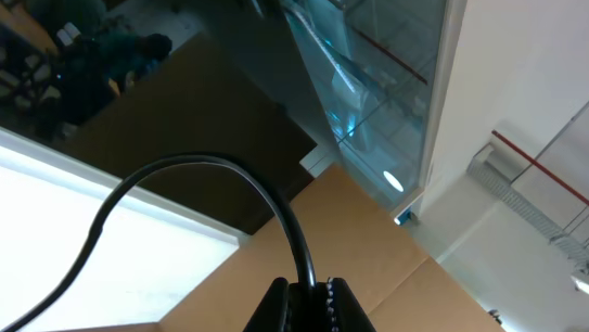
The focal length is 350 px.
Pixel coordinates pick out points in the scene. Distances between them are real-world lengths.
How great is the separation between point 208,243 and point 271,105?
0.429 m

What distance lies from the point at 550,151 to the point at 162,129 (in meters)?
3.201

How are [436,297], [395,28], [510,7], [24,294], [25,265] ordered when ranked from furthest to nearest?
[395,28], [510,7], [436,297], [24,294], [25,265]

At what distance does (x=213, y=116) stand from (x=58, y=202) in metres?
0.348

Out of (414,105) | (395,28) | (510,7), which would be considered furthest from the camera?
(414,105)

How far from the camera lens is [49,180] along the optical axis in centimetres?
54.5

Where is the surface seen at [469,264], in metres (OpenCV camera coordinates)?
(1.717, 0.965, 3.354)

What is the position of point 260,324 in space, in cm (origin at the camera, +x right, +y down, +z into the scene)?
(-0.6, 3.0, 6.7)

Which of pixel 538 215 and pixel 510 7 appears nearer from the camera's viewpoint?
pixel 510 7

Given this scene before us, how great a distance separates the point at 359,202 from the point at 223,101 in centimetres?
54.3

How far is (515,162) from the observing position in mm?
3127

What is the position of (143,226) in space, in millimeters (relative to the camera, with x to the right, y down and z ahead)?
(-323, 130, 768)

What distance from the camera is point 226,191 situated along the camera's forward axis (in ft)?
3.177

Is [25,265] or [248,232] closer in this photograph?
[25,265]

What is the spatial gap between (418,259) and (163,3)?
0.894 m

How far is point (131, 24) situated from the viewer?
0.558 m

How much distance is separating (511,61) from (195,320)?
1.499 meters

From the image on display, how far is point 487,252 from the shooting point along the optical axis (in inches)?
131.38

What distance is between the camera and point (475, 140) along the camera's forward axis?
200.7 cm

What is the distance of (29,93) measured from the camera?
0.517 metres

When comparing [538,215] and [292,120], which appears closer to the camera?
[292,120]

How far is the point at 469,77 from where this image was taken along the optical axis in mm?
1258

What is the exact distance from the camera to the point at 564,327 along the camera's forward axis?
2965 millimetres
